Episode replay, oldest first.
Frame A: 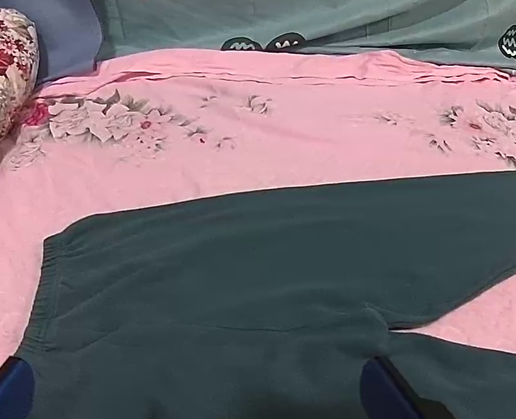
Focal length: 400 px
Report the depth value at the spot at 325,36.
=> about 64.5 centimeters
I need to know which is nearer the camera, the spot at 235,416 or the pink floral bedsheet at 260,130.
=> the spot at 235,416
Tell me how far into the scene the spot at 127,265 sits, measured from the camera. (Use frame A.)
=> about 29.7 centimeters
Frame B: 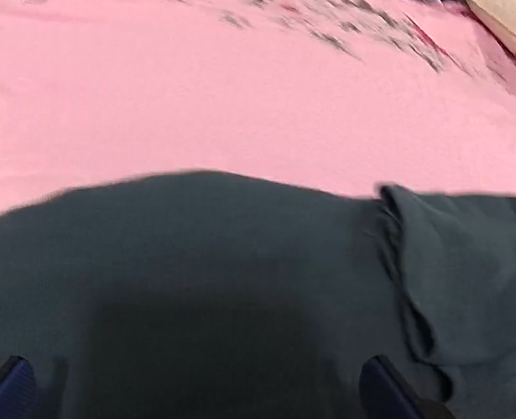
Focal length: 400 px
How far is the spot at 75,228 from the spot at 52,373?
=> about 6.9 centimeters
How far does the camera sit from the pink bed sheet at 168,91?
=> about 28.2 centimeters
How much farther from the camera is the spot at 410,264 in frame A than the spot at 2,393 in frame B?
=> 22.2 centimeters
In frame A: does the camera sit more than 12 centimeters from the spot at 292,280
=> yes
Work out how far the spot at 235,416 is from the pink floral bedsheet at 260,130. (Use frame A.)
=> about 34.8 centimeters
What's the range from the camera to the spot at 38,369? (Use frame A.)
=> about 21.7 centimeters
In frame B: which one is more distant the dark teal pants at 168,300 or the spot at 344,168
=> the spot at 344,168
